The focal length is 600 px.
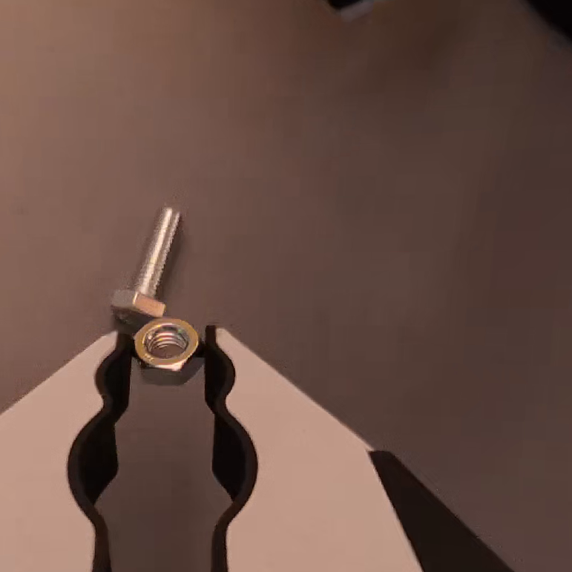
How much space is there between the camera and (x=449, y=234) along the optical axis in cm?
26.6

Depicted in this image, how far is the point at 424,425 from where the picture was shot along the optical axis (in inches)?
9.77

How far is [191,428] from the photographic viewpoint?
195mm

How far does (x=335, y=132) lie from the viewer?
243 mm

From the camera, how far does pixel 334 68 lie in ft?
0.806

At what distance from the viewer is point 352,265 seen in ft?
0.785

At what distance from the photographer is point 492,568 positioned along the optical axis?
7.7 cm

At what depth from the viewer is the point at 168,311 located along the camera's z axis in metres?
0.197
